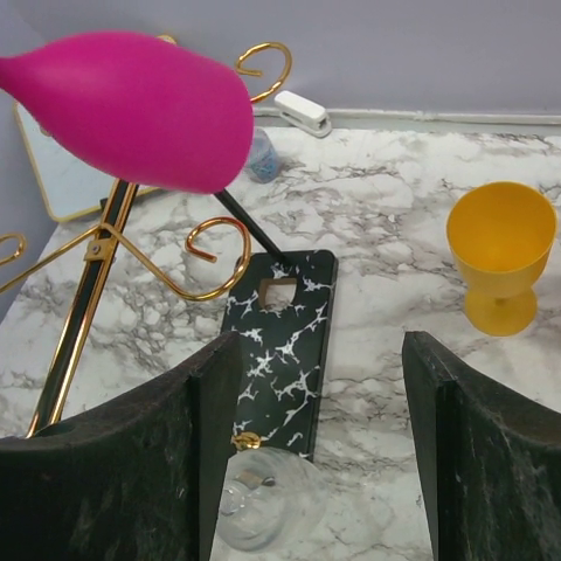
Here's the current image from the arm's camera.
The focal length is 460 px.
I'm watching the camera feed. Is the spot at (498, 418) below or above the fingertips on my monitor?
The spot at (498, 418) appears below the fingertips in the shot.
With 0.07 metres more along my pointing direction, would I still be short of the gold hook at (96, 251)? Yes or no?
yes
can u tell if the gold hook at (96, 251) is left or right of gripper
Going by the photo, left.
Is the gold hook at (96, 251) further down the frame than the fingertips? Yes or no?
No.
